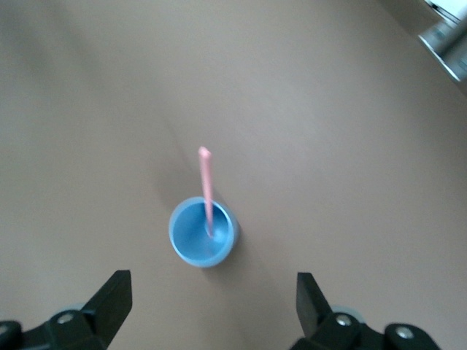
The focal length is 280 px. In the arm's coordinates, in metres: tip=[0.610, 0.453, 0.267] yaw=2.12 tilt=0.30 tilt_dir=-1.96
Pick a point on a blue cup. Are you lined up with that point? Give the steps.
Blue cup: pixel (201, 251)
Going straight down, the gripper lands at: (258, 237)
Offset right in the picture: about -0.074 m
Offset up in the picture: about -0.014 m
Picture right, in the arm's axes = (cos(yaw), sin(yaw)) = (cos(2.12), sin(2.12)) = (-0.522, 0.853)
Picture up, in the arm's axes = (-sin(yaw), cos(yaw)) = (-0.853, -0.522)
Move = offset right * picture right + offset up * picture up = -0.074 * (-0.522, 0.853) + (-0.014) * (-0.853, -0.522) = (0.051, -0.056) m
Goal = tip + move = (0.610, 0.453) + (0.051, -0.056) = (0.661, 0.397) m
Length of the move = sqrt(0.051^2 + (-0.056)^2) = 0.076 m
Lined up (within 0.02 m)? 0.076 >= 0.02, so no
